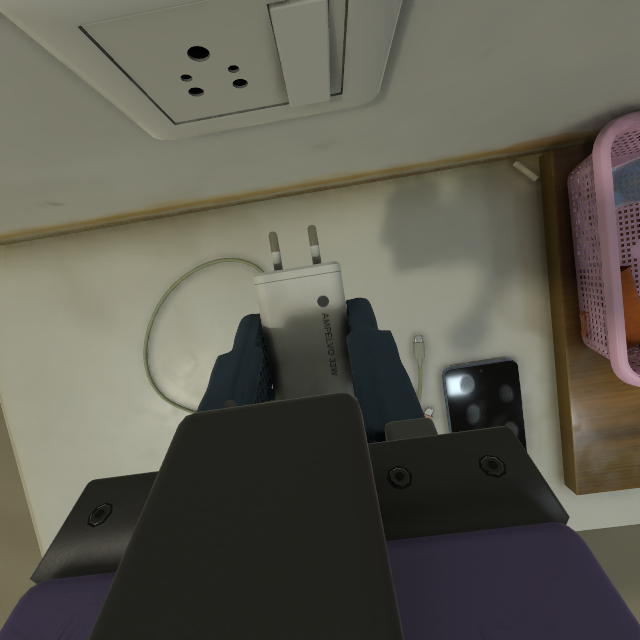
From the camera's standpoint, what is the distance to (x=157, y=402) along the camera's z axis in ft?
1.170

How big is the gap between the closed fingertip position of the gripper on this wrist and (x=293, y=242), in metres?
0.195

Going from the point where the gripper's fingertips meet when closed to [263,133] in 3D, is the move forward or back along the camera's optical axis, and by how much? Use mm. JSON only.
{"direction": "forward", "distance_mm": 35}

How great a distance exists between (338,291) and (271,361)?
42mm

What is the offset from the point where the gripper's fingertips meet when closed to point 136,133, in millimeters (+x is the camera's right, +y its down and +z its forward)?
(-90, -102, 13)

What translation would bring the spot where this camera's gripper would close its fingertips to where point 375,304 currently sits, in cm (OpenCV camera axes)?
(6.2, -2.1, 17.9)

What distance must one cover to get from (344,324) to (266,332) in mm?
34

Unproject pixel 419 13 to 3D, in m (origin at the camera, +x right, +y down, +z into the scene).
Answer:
(0.037, -0.112, 0.120)

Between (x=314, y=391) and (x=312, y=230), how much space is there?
71 millimetres

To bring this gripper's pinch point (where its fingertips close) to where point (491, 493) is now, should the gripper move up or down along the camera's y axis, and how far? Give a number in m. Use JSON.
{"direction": "down", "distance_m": 0.026}

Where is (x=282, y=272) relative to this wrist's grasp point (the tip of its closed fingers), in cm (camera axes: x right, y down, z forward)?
(-1.0, -2.5, -2.0)

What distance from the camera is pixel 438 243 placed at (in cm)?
32.8

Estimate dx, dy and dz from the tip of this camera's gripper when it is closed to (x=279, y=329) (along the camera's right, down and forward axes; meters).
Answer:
(-0.012, -0.001, -0.018)

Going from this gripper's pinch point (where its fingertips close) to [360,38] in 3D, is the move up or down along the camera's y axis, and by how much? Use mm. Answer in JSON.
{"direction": "up", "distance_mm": 104}

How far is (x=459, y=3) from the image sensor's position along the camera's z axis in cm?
11.9

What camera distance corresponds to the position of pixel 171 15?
95 millimetres

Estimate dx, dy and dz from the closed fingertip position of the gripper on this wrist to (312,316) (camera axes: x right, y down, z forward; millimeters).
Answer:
(2, -7, -19)

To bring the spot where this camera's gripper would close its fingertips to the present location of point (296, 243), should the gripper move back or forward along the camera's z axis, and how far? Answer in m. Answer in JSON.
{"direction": "forward", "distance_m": 0.175}

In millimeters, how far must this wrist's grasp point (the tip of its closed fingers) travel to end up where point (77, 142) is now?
156

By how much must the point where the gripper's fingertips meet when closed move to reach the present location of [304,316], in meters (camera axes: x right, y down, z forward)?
(-0.001, -0.007, -0.019)
